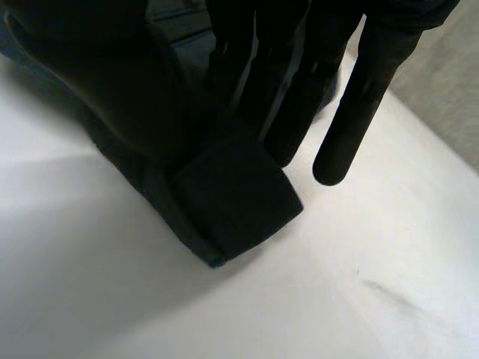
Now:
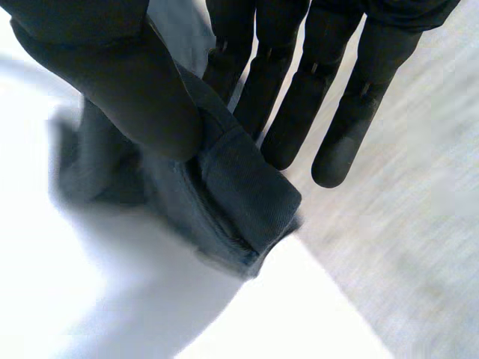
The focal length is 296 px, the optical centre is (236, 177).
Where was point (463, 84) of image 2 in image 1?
out of view
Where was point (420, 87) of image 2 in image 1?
out of view
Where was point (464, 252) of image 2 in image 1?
out of view
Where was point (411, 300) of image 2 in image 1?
out of view
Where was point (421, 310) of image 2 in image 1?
out of view
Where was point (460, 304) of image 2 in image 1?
out of view
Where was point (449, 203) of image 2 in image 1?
out of view
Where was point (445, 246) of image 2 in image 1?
out of view
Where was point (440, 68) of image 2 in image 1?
out of view
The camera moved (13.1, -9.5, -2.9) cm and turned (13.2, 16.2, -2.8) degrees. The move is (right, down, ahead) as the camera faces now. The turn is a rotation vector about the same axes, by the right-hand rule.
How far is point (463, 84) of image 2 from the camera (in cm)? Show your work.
Same point in image 1: out of view, so can't triangulate
Depth ≈ 52.7 cm
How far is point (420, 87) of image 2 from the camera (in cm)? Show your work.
Same point in image 1: out of view, so can't triangulate
Depth ≈ 55.9 cm
